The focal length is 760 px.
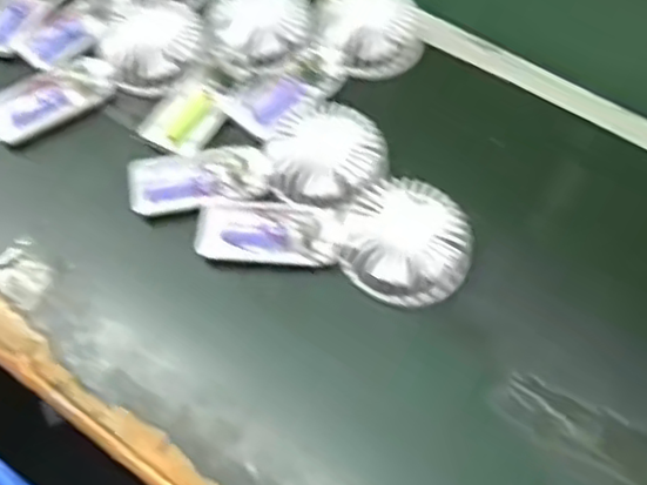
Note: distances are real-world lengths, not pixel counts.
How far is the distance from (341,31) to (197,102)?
13.1cm

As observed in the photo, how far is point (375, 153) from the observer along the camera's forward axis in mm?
557

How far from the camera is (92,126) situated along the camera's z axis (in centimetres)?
60.5

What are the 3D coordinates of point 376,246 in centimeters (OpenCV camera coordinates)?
(3.5, 0.2, 50.8)

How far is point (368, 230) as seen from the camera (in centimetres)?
52.4

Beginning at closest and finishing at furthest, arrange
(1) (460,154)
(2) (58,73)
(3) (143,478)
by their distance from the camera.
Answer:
(3) (143,478), (2) (58,73), (1) (460,154)

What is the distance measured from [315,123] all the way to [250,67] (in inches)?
3.33

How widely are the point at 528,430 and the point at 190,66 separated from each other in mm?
373

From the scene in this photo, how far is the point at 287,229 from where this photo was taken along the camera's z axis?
543 mm

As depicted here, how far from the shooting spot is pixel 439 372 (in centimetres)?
51.0

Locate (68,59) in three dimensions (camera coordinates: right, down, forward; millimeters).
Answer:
(-210, -151, 622)

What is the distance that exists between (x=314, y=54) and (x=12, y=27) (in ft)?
0.852

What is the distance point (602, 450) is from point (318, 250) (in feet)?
0.724

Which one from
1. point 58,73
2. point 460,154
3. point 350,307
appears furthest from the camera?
point 460,154

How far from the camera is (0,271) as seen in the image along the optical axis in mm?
546

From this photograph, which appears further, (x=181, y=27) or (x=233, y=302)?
(x=181, y=27)

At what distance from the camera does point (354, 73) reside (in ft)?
2.010

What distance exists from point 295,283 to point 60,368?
0.165 metres

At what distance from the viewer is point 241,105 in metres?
0.601

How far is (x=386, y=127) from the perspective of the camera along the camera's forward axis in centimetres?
66.2

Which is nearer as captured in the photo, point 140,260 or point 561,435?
point 561,435

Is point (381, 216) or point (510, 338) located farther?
point (510, 338)

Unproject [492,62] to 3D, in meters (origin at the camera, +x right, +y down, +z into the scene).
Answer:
(0.145, -0.154, 0.644)
